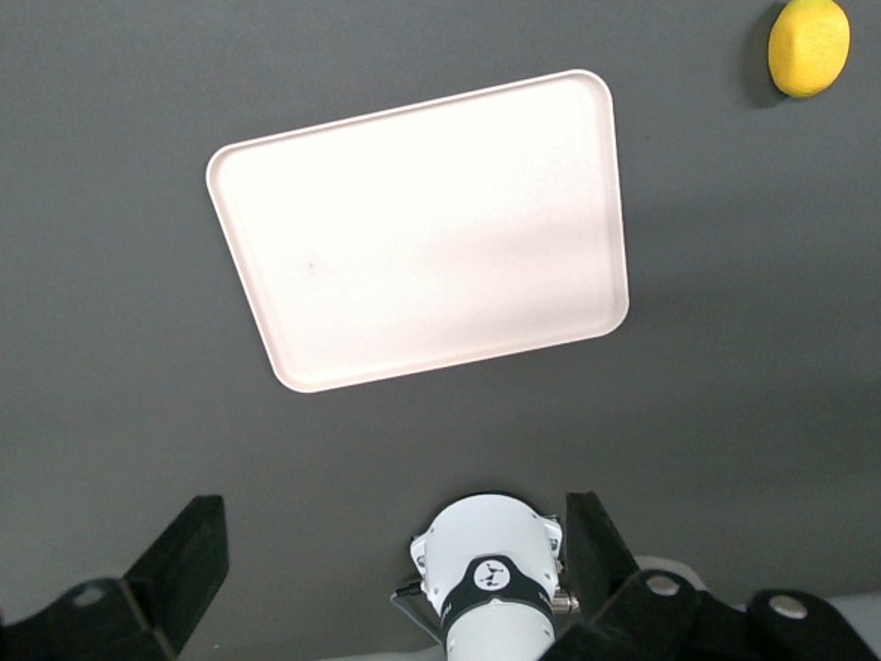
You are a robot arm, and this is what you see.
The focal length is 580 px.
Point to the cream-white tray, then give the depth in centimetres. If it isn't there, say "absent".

(421, 234), 56.6 cm

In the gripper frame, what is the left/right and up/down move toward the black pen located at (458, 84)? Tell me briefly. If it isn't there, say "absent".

absent

